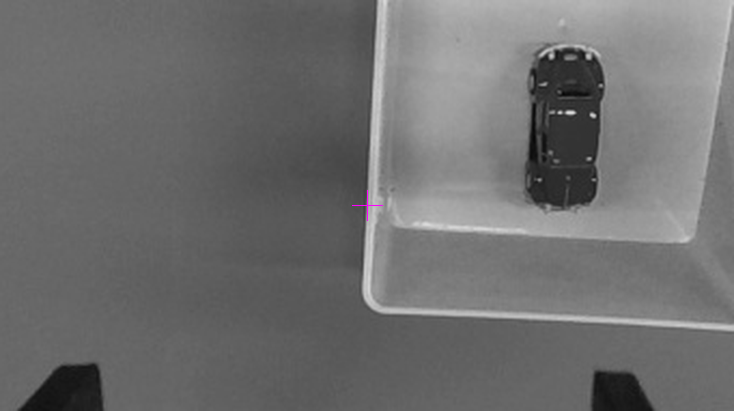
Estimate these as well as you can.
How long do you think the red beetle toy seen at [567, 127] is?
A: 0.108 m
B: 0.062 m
A: 0.108 m
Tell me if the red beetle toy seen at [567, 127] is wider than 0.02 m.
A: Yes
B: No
A: Yes
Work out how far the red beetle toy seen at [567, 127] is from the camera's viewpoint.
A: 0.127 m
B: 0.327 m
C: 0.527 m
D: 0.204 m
C: 0.527 m
